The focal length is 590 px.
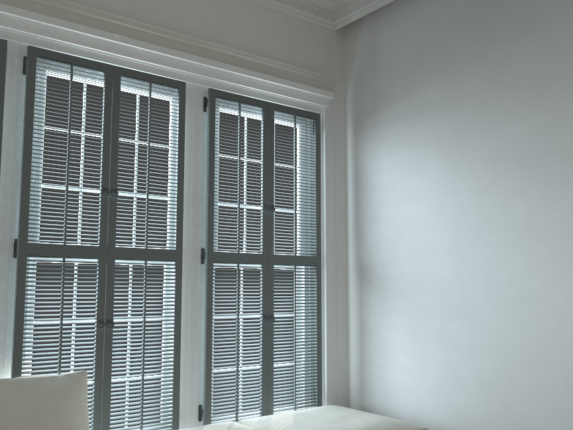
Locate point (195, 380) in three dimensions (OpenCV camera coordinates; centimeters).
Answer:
(-51, 93, 327)

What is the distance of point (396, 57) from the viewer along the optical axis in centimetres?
380

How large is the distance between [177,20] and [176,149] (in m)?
0.76

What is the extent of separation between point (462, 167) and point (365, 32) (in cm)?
129

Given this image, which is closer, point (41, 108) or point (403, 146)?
point (41, 108)

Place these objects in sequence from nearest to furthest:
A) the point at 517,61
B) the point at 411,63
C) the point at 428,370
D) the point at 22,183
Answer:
the point at 22,183
the point at 517,61
the point at 428,370
the point at 411,63

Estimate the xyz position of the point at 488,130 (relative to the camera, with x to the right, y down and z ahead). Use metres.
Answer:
(1.09, -0.45, 3.23)

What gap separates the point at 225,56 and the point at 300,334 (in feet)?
5.95

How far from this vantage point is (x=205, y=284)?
3.37 metres

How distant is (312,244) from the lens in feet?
12.6

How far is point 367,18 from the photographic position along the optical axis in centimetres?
403

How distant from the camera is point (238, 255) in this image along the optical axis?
3.46 m

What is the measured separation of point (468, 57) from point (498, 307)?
55.0 inches

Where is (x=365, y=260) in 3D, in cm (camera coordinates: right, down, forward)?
(52, 30, 387)

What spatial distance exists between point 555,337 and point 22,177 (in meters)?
2.65

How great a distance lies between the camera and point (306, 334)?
147 inches

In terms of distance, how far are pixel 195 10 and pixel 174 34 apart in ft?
0.83

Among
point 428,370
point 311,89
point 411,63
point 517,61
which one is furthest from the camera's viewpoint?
point 311,89

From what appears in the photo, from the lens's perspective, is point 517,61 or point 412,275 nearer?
point 517,61

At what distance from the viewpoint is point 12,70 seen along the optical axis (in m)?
2.83

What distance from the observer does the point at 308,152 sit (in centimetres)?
397

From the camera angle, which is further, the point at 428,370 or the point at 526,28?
the point at 428,370

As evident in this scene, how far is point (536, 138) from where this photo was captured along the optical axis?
3.01m
